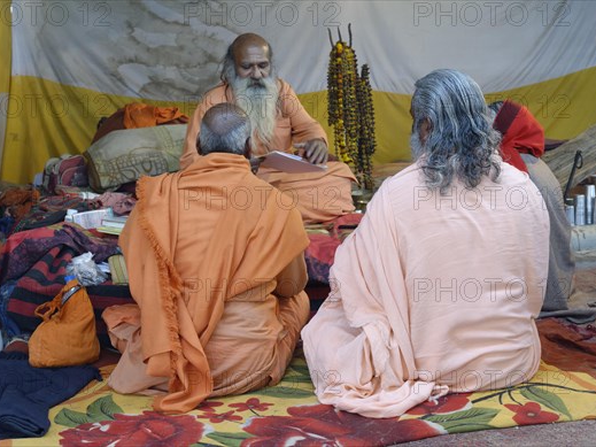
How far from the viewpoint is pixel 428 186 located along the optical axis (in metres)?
3.40

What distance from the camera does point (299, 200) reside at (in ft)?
17.5

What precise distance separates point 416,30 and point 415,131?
6.25 meters

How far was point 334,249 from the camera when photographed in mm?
4602

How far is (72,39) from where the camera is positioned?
27.5 ft

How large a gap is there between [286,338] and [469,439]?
1.04 m

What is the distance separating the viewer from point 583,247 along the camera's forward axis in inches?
250

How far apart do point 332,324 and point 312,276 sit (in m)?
0.89

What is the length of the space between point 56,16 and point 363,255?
598 centimetres

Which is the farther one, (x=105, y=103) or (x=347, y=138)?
(x=105, y=103)

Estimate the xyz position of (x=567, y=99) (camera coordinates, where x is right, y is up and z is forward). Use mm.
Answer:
(3293, 1513, 9999)

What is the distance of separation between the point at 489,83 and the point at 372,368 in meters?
7.14

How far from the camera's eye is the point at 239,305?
11.6 ft

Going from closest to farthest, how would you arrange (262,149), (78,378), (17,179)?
(78,378) → (262,149) → (17,179)

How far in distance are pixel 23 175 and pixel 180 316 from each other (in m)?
5.42

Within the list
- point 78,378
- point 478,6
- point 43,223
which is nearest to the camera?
point 78,378

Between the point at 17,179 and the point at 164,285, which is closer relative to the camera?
the point at 164,285

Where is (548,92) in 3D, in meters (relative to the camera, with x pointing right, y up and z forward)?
(3.03, 1.59, 9.93)

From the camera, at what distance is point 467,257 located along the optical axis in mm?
3396

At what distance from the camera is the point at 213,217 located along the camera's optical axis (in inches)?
137

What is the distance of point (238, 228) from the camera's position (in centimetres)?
346

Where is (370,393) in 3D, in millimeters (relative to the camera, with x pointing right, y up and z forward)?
(298, -700, 3372)

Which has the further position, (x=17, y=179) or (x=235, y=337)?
(x=17, y=179)
